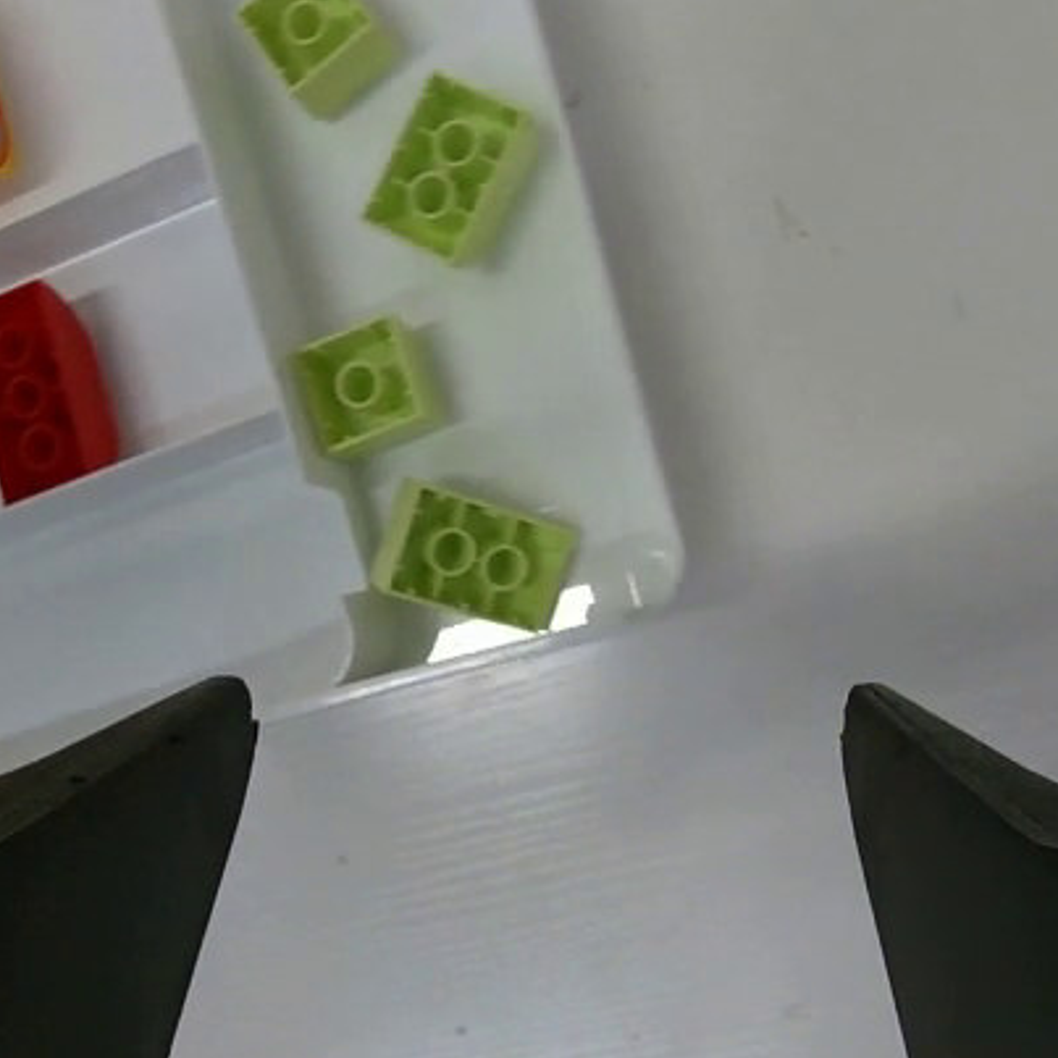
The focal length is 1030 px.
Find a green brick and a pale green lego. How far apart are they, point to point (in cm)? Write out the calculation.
Green brick: at (463, 555), depth: about 28.7 cm
Pale green lego: at (311, 24), depth: about 30.0 cm
Difference across the image: about 16.3 cm
Depth difference = 30.0 - 28.7 = 1.3 cm
Distance = sqrt(difference across the image^2 + depth difference^2) = sqrt(16.3^2 + 1.3^2) = 16.4 cm
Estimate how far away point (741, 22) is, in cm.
29.6
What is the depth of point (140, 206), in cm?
32.3
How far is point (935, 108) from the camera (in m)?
0.288
